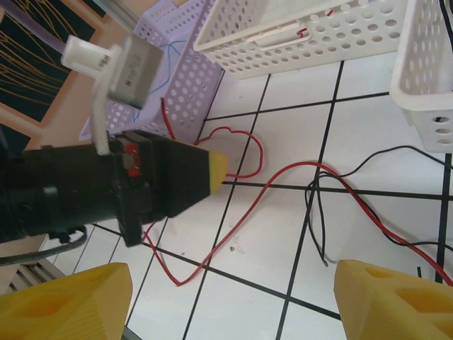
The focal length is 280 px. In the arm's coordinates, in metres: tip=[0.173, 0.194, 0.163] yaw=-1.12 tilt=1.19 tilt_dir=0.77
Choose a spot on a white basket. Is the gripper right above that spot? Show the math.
White basket: pixel (422, 79)
Going straight down, the gripper lands at: (369, 322)
Gap right in the image ≈ 0.092 m
Gap up in the image ≈ 0.142 m
Image right, in the arm's axes = (cos(yaw), sin(yaw)) = (cos(-1.12), sin(-1.12)) = (0.436, -0.900)
Image up, in the arm's axes = (-sin(yaw), cos(yaw)) = (0.900, 0.436)
Move = gap right × image right + gap up × image up = 0.092 × (0.436, -0.900) + 0.142 × (0.900, 0.436) = (0.168, -0.021) m
Target = tip + move = (0.173, 0.194) + (0.168, -0.021) = (0.341, 0.173) m
Distance to move = √(0.168² + (-0.021)²) = 0.169 m
Lined up (within 0.02 m)? 0.169 ≥ 0.02, so no
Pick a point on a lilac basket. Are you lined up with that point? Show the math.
Lilac basket: pixel (186, 81)
Going straight down, the gripper lands at: (369, 322)
Gap right in the image ≈ -0.138 m
Gap up in the image ≈ 0.309 m
Image right, in the arm's axes = (cos(yaw), sin(yaw)) = (cos(-1.12), sin(-1.12)) = (0.436, -0.900)
Image up, in the arm's axes = (-sin(yaw), cos(yaw)) = (0.900, 0.436)
Move = gap right × image right + gap up × image up = -0.138 × (0.436, -0.900) + 0.309 × (0.900, 0.436) = (0.218, 0.259) m
Target = tip + move = (0.173, 0.194) + (0.218, 0.259) = (0.391, 0.453) m
Distance to move = √(0.218² + 0.259²) = 0.339 m
Lined up (within 0.02 m)? 0.339 ≥ 0.02, so no
